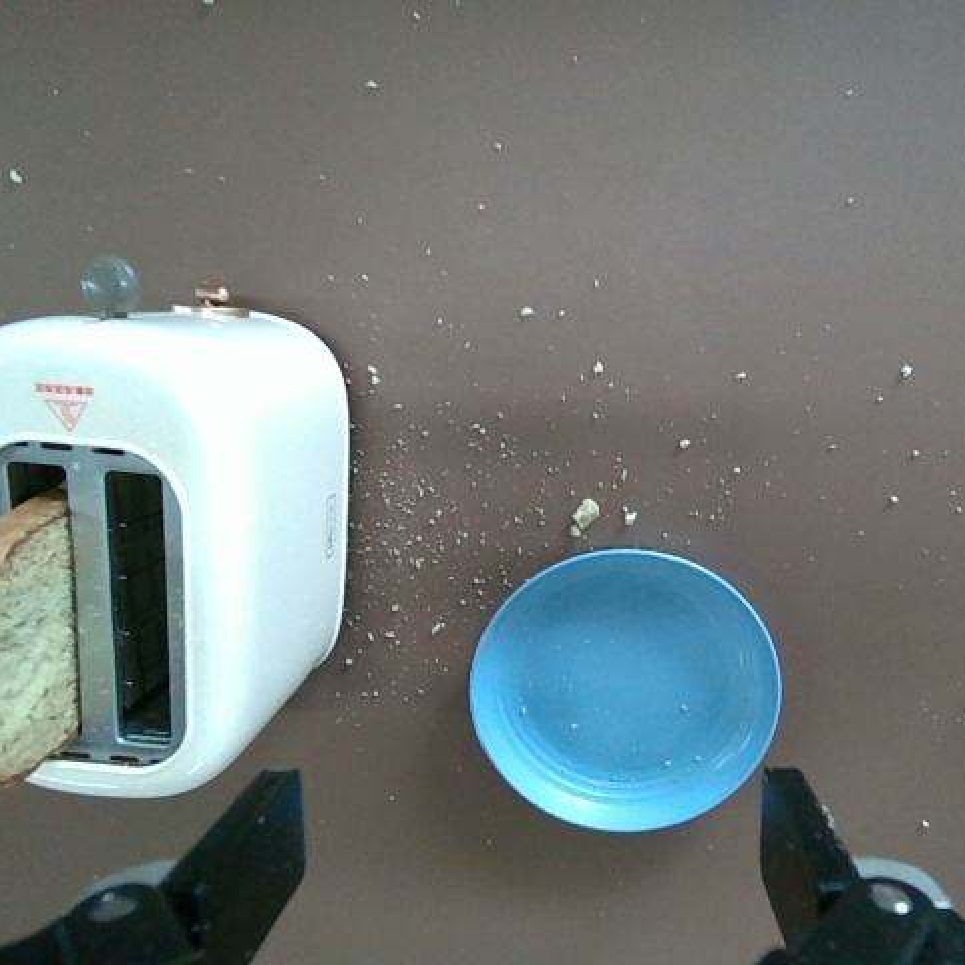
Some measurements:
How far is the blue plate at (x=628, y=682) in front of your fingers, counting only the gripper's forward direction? 34.3 cm
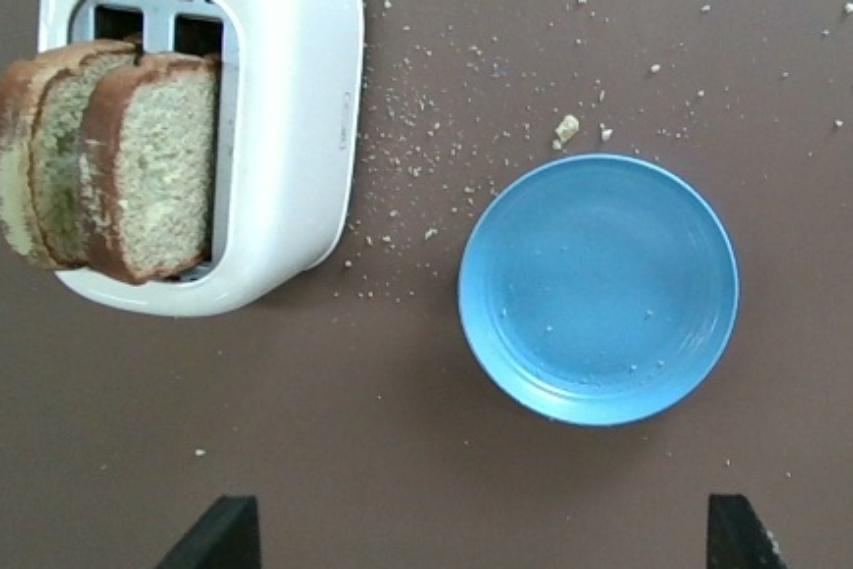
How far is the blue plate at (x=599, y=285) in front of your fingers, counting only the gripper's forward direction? 39.3 cm
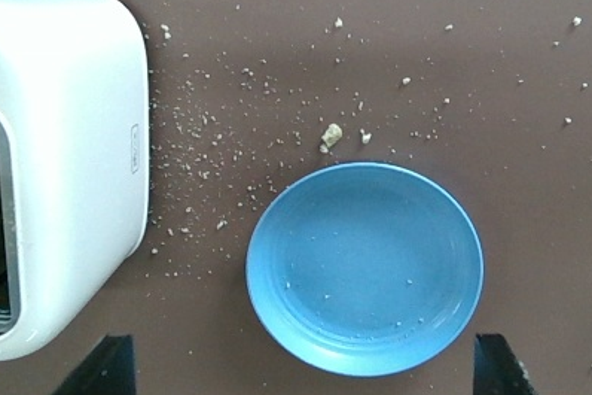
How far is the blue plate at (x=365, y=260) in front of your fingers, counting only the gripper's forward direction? 32.8 cm
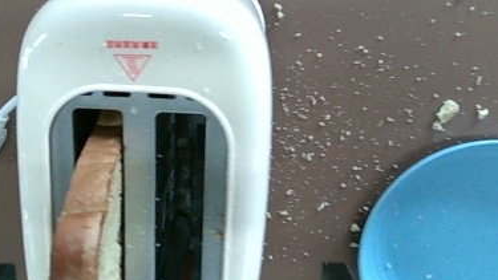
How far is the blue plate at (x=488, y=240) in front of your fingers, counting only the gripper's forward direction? 25.3 cm
